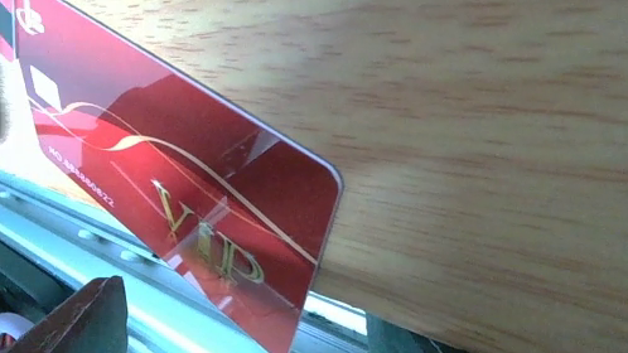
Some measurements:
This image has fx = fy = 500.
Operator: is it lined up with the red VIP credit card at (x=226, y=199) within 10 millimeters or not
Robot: no
